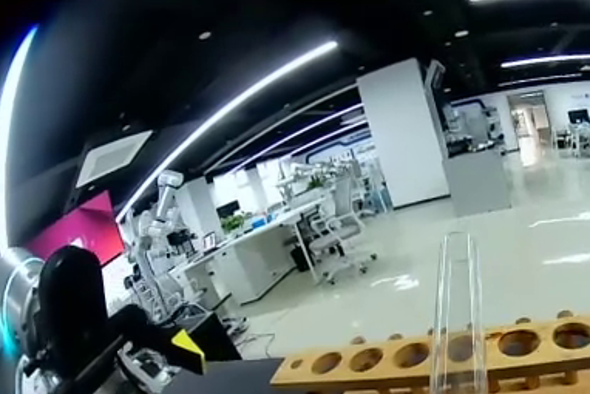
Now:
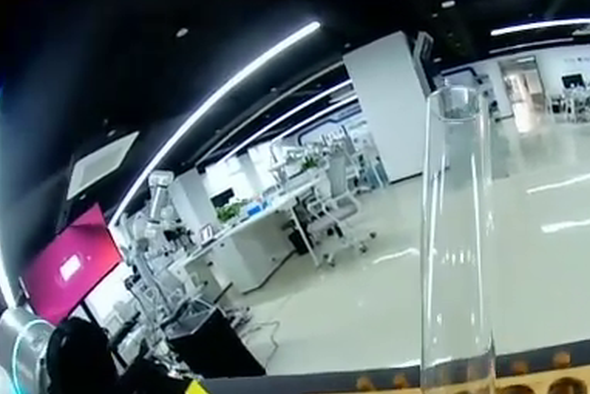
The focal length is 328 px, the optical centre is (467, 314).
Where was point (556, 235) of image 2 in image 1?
[560, 266]
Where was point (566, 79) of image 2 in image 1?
[572, 114]
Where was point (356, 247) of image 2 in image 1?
[356, 267]
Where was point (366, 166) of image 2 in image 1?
[372, 190]
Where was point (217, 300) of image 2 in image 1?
[214, 308]
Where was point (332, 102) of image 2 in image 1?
[343, 124]
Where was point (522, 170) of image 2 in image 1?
[526, 203]
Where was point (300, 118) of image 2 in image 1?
[310, 137]
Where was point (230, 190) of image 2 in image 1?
[236, 203]
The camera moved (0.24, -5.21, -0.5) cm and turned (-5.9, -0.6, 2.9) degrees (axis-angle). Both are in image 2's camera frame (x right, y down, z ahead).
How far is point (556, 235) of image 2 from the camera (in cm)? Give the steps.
Same point in image 1: (560, 266)
Lens distortion: small
Corrected for the turn = (560, 266) rotated by (5.9, 0.6, -2.9) degrees = (562, 226)
Parallax in y = 226 − 235 = -9 px, too small to triangulate
Depth ≈ 223.9 cm
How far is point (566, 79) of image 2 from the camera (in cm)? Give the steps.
Same point in image 1: (572, 114)
Lens distortion: too large to triangulate
Depth ≈ 508.8 cm
